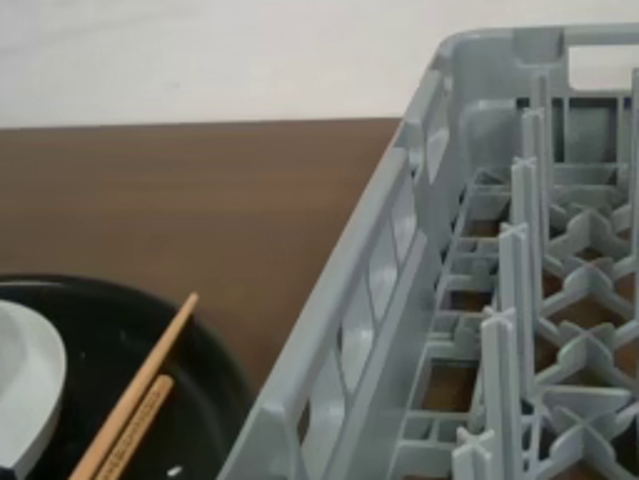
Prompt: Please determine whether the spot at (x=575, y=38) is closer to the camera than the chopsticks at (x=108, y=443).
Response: nope

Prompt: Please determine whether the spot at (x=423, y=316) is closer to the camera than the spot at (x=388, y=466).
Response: nope

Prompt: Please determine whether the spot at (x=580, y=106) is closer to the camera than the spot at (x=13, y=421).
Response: nope

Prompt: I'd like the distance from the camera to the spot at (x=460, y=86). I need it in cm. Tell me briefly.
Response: Looks like 46 centimeters.

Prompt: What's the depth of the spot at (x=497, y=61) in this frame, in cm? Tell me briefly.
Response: Somewhere near 45 centimeters.

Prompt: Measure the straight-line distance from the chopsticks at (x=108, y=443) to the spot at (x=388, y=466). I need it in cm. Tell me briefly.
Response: 12 centimeters

